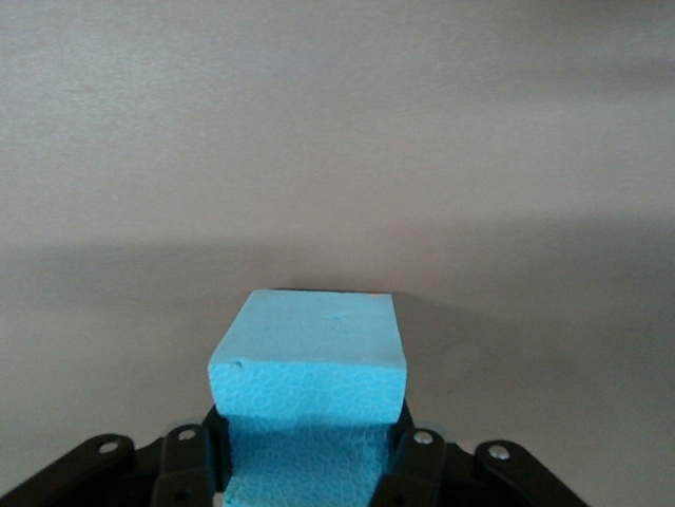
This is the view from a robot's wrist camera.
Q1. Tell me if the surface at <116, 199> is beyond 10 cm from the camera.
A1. yes

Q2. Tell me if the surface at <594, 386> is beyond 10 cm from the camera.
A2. yes

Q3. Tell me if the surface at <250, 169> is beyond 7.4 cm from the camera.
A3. yes

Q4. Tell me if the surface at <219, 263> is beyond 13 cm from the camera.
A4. yes

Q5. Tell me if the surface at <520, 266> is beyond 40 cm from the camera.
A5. no

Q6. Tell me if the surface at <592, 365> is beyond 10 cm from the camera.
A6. yes

